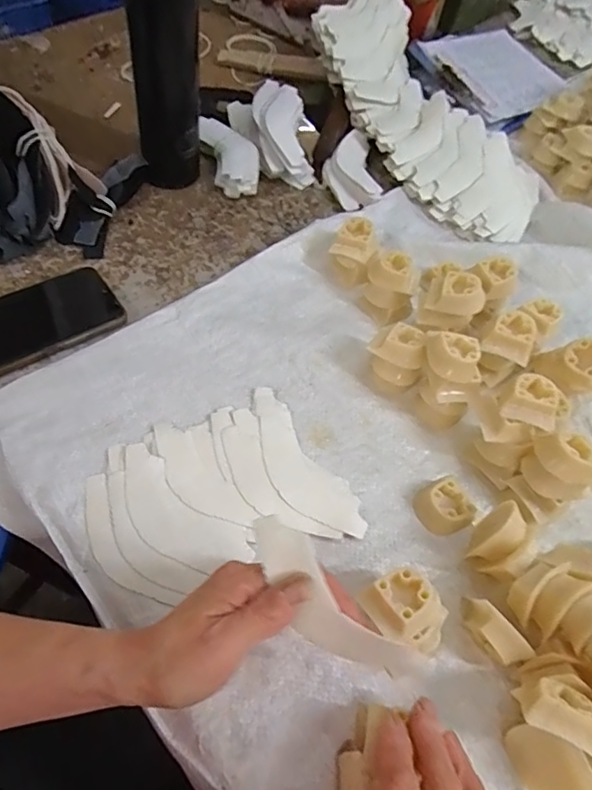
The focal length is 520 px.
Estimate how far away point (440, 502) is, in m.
0.379
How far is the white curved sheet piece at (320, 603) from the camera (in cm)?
26.2
